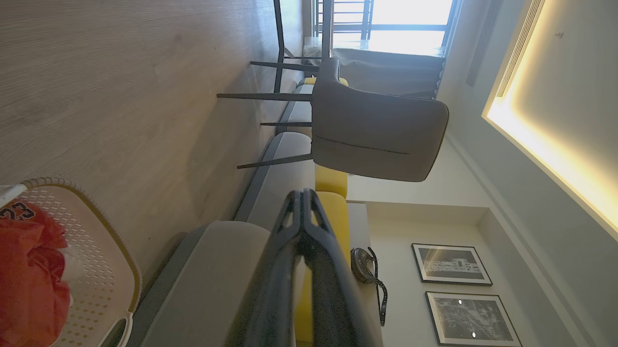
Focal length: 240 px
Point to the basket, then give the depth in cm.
<104, 269>, 41.1 centimetres

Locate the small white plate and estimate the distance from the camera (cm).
Not in this picture.

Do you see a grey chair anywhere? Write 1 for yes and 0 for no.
1

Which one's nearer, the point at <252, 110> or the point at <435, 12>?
point at <252, 110>

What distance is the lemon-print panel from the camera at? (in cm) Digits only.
Not in the image.

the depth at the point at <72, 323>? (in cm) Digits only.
37.5

